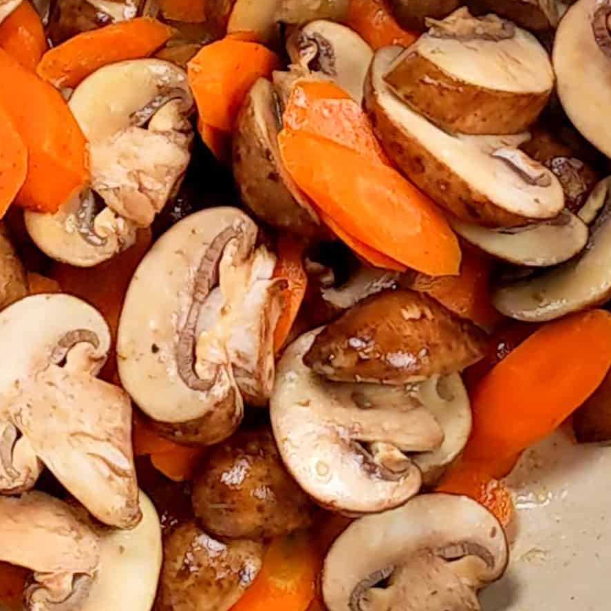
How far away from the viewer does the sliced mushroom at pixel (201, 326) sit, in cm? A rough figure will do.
47 cm.
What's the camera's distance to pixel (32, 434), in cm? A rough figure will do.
45 cm.
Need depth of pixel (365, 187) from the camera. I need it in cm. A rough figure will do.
47 cm.
